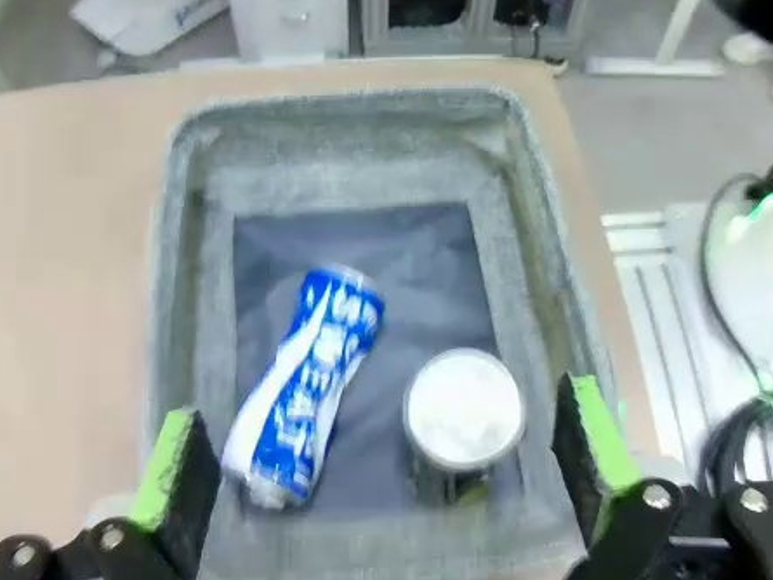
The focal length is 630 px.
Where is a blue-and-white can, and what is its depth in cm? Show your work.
Pixel: (308, 386)
Opposite edges: (254, 504), (350, 267)
Apparent size = √((350 − 254)² + (504 − 267)²) = 256 px
True size ≈ 13.8 cm
Distance = focal length × true size / apparent size = 630 × 13.8 / 256 = 34.0 cm
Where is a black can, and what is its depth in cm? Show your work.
Pixel: (462, 414)
Opposite edges: (405, 426), (523, 426)
Apparent size = 523 − 405 = 118 px
True size ≈ 4.9 cm
Distance = focal length × true size / apparent size = 630 × 4.9 / 118 = 26.2 cm
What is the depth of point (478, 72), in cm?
51.8
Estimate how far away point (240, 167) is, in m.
0.420
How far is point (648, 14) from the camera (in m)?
1.945
